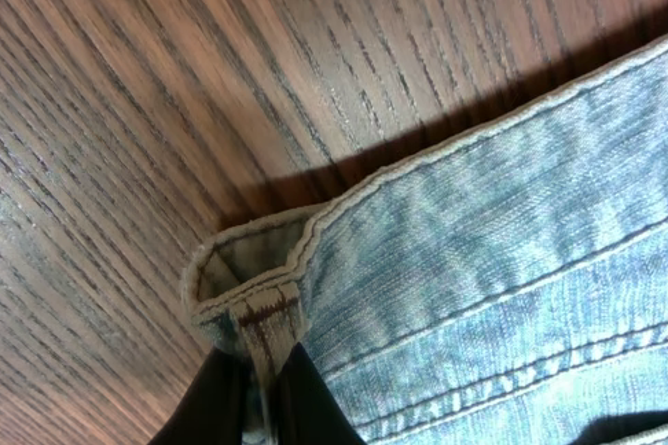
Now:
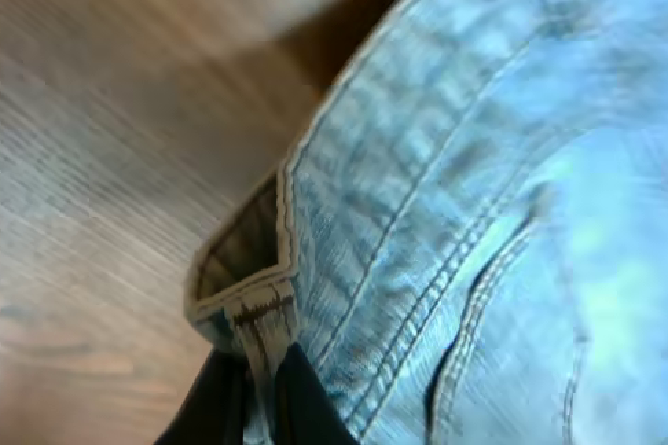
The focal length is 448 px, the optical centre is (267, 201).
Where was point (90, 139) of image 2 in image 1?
[77, 292]
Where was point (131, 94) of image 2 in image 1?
[158, 243]
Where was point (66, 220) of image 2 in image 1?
[5, 393]
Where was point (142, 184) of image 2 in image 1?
[136, 362]
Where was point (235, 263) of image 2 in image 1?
on the gripper
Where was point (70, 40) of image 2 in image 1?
[91, 155]
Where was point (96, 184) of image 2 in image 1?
[67, 352]
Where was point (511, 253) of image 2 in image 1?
out of view
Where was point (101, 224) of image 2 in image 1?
[57, 405]
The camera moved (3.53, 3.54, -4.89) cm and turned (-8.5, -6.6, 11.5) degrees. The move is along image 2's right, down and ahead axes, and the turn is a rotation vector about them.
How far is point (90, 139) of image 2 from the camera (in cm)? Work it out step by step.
Match in image 1: (77, 292)
Lens distortion: small
Corrected for the turn = (77, 292) rotated by (8.5, 6.6, -11.5) degrees = (153, 251)
Disparity in y = 251 - 139 = 112 px
Pixels from centre = 251 - 201 = 50 px
Depth = (focal length * move down - pixels from centre * move ahead) / disparity = (448 * 3.54 - 50 * (-4.89)) / 112 = (1585.92 - (-244.5)) / 112 = 1830.42 / 112 = 16.3 cm
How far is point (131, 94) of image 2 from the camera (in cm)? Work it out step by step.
Match in image 1: (158, 243)
Lens distortion: small
Corrected for the turn = (158, 243) rotated by (8.5, 6.6, -11.5) degrees = (215, 192)
Disparity in y = 192 - 94 = 98 px
Pixels from centre = 192 - 201 = -9 px
Depth = (focal length * move down - pixels from centre * move ahead) / disparity = (448 * 3.54 - (-9) * (-4.89)) / 98 = (1585.92 - 44.01) / 98 = 1541.91 / 98 = 15.7 cm
